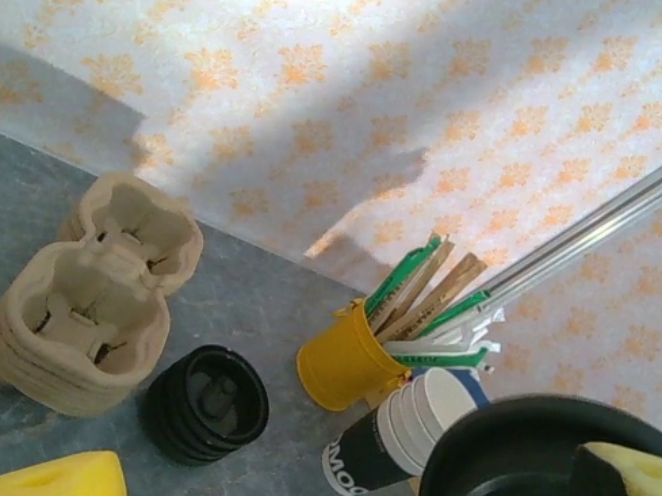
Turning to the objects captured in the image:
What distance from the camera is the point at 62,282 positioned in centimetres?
39.8

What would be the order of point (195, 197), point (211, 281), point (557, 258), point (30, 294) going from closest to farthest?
point (30, 294), point (211, 281), point (195, 197), point (557, 258)

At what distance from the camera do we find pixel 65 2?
47.9 cm

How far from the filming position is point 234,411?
0.463 meters

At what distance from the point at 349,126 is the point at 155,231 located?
0.266 metres

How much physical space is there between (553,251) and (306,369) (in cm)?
51.0

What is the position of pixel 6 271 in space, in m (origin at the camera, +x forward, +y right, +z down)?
(0.440, -0.266, 0.020)

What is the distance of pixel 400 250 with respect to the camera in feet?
2.771

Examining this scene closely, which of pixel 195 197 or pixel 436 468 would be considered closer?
pixel 436 468

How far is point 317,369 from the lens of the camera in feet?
1.993

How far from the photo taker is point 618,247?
0.846m

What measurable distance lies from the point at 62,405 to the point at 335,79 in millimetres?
418

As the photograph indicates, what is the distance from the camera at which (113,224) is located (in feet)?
1.597

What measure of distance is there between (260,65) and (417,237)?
0.380 m

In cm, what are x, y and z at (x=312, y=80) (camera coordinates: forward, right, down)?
(58.8, -2.0, -18.1)

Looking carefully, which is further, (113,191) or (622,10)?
(622,10)

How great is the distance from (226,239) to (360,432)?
297 mm

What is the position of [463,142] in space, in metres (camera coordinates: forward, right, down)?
(0.700, 0.174, -0.137)

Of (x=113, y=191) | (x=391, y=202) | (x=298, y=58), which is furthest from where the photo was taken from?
(x=391, y=202)

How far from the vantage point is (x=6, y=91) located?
20.66 inches

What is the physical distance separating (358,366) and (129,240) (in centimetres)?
26.9

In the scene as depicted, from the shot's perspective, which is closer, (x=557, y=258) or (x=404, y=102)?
(x=404, y=102)

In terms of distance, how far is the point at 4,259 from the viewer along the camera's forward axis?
445 millimetres
